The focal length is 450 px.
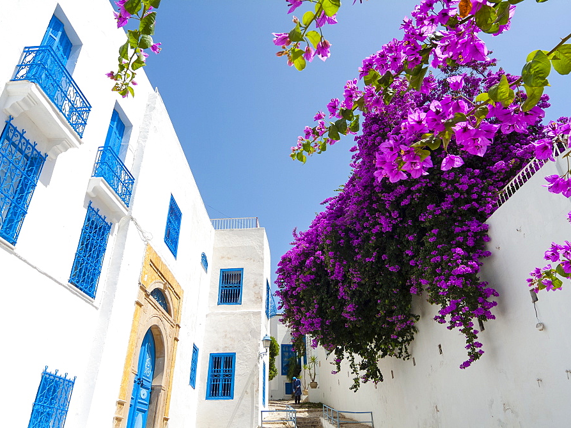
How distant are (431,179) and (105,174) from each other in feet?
16.2

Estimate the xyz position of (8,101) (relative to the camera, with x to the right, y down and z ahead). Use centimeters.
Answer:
(-282, -114, 448)

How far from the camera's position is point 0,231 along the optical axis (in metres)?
4.35

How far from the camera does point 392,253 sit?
766cm

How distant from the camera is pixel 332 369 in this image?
18.5 meters

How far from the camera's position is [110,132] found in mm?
6879

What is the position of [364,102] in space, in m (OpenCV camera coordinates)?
(0.38, -0.54, 2.17)

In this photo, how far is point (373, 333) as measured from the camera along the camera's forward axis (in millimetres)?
9144

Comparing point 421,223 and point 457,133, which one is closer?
point 457,133

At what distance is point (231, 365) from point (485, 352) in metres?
6.82

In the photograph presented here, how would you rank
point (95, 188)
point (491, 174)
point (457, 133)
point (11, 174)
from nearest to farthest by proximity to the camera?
point (457, 133)
point (11, 174)
point (95, 188)
point (491, 174)

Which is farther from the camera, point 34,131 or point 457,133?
point 34,131

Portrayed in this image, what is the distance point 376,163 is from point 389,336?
804cm

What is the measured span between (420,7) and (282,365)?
24.7 meters

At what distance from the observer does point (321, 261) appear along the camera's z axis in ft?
32.0

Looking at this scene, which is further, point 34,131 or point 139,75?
point 139,75

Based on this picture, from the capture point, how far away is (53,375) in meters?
5.00

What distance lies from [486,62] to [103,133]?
641cm

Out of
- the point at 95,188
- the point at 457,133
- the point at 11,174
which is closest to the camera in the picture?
the point at 457,133

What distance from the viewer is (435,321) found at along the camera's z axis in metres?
8.06

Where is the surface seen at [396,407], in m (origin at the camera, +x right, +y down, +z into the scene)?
(2.48, 4.32, 9.98)

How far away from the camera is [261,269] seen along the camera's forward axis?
1290 centimetres

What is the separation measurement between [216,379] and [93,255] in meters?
6.48
